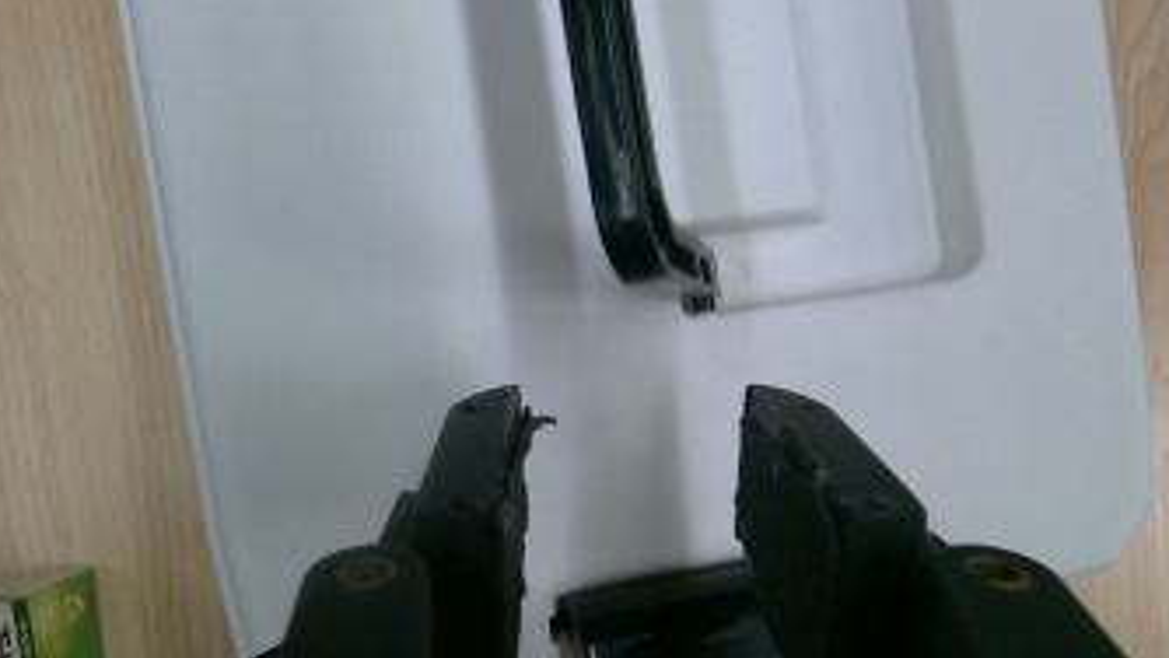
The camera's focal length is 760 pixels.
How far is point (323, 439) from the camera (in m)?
0.123
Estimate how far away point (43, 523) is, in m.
0.251
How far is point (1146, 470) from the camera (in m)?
0.145
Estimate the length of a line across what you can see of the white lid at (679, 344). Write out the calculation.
Real span ≈ 17.2 cm
Endpoints: (180, 344), (1142, 344)
Apparent span = 1142 - 180 = 962 px
